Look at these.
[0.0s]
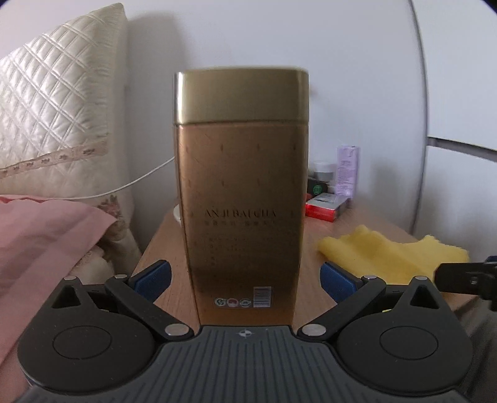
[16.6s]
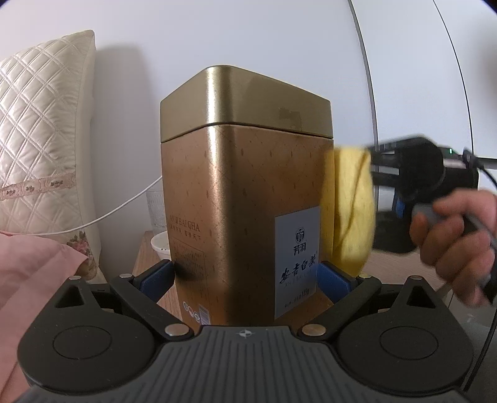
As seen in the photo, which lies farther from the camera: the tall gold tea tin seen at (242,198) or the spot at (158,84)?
The spot at (158,84)
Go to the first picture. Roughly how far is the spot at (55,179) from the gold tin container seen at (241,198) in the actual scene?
Around 584 millimeters
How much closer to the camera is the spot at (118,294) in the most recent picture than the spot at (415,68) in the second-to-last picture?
470 millimeters
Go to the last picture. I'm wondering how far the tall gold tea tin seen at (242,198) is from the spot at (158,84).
Around 534 millimeters
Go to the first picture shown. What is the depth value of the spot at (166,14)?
Around 471 millimeters
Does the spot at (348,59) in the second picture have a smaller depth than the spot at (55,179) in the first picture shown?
No
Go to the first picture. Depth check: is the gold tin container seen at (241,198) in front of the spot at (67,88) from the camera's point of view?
Yes
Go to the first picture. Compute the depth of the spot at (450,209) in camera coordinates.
Around 499 millimeters
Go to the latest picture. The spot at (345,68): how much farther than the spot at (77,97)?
Around 301 millimeters
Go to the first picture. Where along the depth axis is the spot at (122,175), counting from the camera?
Around 548 millimeters
